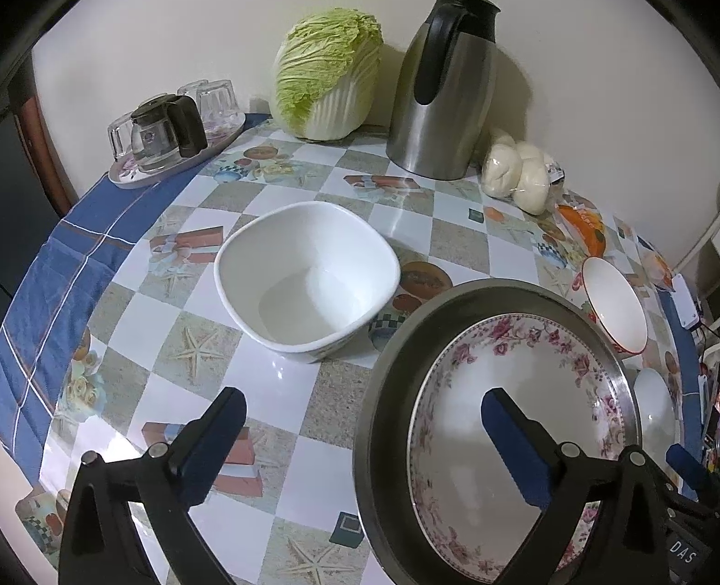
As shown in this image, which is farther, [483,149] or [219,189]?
[483,149]

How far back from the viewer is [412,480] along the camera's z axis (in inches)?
4.34

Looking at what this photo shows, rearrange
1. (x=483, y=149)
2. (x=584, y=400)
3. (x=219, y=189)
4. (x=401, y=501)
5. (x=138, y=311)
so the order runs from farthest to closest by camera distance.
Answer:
(x=483, y=149), (x=219, y=189), (x=138, y=311), (x=584, y=400), (x=401, y=501)

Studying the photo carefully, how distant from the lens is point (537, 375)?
17.6cm

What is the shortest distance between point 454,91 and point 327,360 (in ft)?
1.075

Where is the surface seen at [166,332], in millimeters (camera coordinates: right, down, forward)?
(-164, 32, 196)

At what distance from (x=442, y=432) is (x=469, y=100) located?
0.353m

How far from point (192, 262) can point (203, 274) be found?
2.3cm

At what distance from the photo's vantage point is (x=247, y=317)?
19.9cm

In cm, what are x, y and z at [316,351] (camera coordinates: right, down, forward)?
(-2.4, 3.2, 14.9)

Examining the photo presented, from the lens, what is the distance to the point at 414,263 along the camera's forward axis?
26.0cm

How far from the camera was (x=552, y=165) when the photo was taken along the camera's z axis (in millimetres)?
316

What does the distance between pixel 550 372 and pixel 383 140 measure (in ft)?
1.319

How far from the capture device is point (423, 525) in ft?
0.316

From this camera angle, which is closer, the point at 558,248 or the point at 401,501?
the point at 401,501

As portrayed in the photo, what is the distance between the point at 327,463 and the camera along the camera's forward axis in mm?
159

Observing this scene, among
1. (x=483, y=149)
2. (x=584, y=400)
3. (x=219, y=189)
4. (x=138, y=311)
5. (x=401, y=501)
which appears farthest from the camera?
(x=483, y=149)

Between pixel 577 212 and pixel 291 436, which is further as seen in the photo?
pixel 577 212

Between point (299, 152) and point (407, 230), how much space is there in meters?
0.207

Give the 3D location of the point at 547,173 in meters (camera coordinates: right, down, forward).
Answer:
(0.249, -0.163, 0.292)

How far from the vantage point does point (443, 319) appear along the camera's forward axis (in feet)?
0.543

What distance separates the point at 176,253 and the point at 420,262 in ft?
0.802

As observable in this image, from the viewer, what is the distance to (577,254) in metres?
0.311
